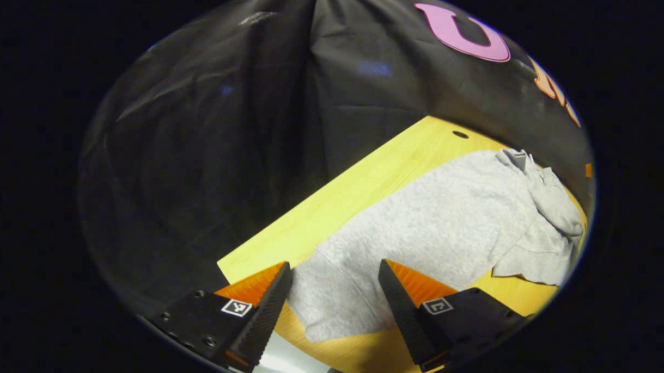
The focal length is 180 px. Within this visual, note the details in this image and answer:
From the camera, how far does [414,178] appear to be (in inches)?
9.70

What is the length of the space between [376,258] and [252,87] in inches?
17.87

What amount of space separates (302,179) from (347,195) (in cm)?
46.7

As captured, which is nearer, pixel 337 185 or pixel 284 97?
pixel 337 185

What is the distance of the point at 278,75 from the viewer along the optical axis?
1.230 feet

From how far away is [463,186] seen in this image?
0.210 metres

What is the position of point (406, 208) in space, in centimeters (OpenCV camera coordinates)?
(8.8, 2.9, 19.1)

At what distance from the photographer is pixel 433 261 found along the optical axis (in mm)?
133

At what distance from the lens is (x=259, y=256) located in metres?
0.159

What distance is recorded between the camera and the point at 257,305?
0.227 feet

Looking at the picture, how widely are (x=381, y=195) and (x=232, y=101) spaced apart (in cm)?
37.1

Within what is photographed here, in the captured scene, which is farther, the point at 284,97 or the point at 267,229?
the point at 284,97

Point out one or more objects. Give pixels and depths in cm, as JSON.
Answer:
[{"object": "booth wall", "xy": [202, 158], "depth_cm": 29.5}]

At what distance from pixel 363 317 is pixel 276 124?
0.513m

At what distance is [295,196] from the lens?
66.2 cm

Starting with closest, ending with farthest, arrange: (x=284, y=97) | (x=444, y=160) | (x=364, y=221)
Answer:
(x=364, y=221) < (x=444, y=160) < (x=284, y=97)

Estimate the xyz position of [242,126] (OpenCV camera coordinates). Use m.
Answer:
(-0.210, -0.163, 0.349)

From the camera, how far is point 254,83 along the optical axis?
0.322 metres
